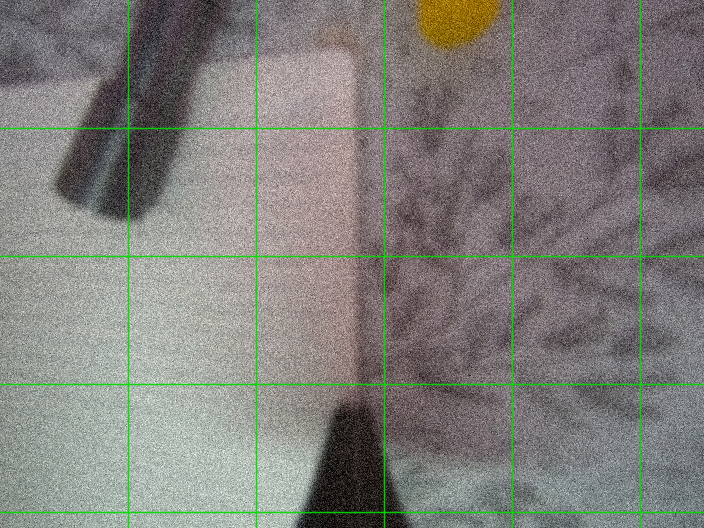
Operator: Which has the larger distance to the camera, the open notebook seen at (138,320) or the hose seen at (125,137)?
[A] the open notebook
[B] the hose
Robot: A
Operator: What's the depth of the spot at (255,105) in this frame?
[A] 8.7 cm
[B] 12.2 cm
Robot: A
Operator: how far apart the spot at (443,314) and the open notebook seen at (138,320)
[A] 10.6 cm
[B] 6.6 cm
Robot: A
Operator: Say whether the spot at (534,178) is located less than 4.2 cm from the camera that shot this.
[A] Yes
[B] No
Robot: B
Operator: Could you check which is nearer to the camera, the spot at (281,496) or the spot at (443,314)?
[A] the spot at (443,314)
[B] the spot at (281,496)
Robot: A
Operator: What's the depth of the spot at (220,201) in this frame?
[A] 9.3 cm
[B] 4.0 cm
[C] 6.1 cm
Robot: A
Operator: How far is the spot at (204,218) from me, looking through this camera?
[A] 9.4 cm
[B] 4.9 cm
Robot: A
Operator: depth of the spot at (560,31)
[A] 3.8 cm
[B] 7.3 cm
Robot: B
